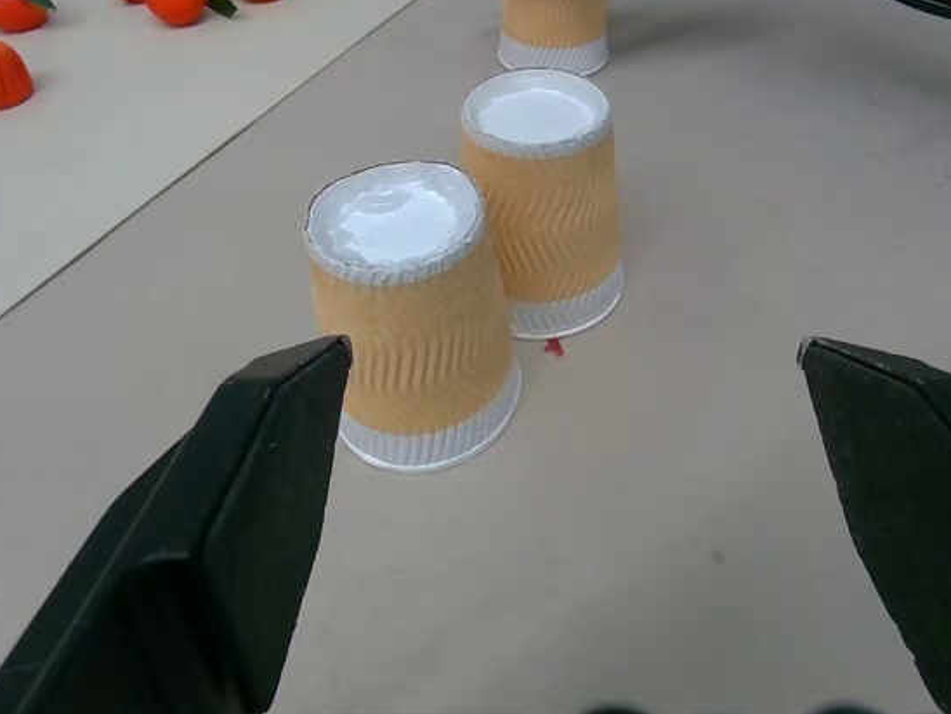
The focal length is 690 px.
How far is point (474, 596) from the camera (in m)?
0.211
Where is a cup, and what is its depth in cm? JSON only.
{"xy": [403, 261], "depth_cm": 19.5}
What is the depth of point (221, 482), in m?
0.063
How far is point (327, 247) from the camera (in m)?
0.200
